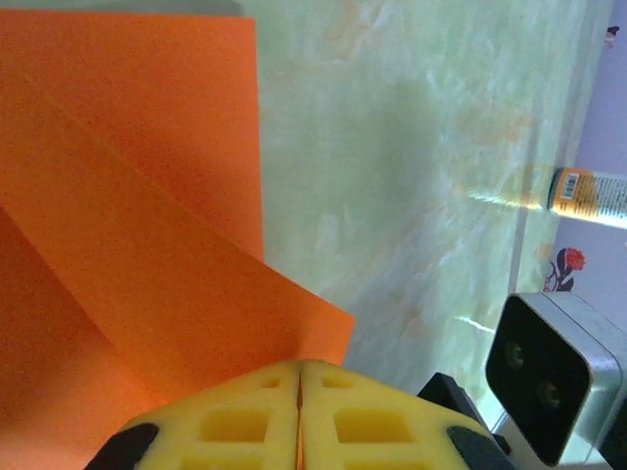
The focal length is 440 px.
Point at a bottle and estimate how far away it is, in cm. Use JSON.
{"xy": [597, 198], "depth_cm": 42.8}
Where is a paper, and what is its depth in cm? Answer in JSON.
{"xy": [107, 230], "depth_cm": 8.2}
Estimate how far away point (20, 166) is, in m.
0.07
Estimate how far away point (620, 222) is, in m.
0.42
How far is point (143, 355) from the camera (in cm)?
9.4
